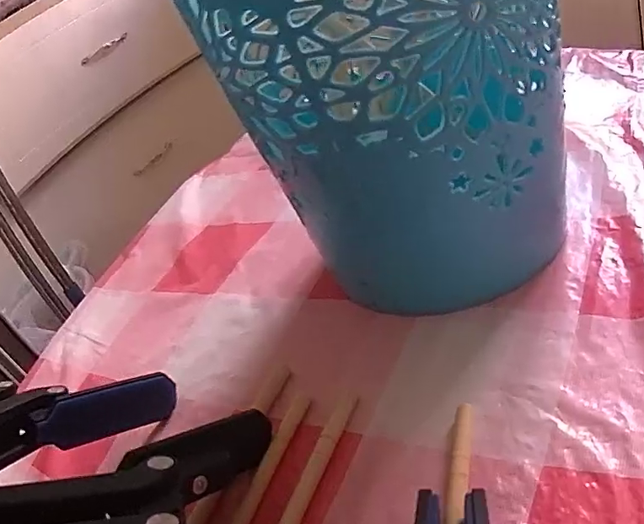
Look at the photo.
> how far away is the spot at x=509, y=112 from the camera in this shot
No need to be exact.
About 13 centimeters.
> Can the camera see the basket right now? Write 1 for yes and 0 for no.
1
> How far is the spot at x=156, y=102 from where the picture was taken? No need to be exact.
Around 131 centimeters.
